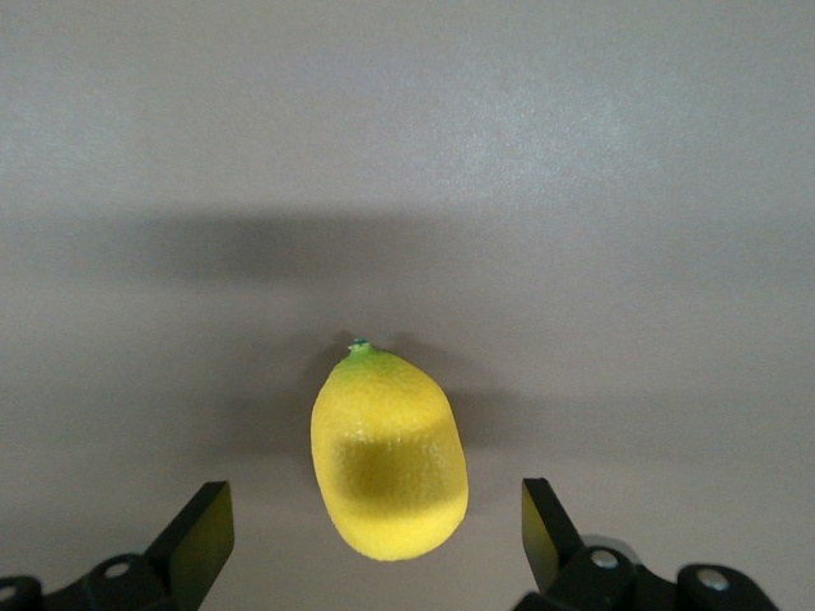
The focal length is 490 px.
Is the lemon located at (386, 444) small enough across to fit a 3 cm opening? no
